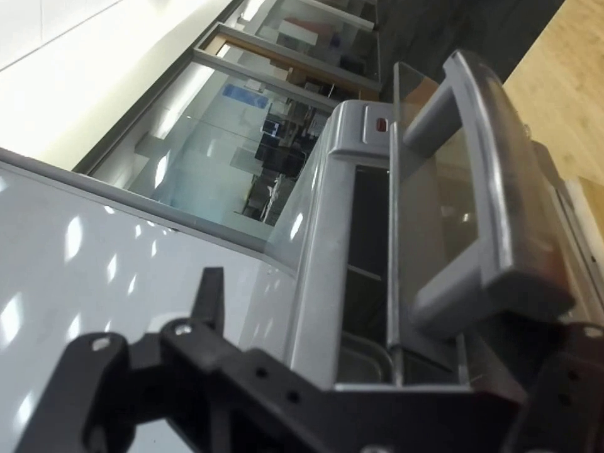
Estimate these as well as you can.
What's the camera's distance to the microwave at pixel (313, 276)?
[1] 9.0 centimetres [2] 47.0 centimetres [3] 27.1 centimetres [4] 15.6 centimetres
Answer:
3
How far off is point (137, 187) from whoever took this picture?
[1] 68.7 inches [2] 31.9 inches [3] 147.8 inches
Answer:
3
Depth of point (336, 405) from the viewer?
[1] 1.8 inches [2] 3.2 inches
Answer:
2
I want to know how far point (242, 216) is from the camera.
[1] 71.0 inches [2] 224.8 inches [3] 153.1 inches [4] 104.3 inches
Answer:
3
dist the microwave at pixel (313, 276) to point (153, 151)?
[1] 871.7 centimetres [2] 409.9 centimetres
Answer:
2
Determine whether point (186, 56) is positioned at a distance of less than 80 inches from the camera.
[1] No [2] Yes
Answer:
1
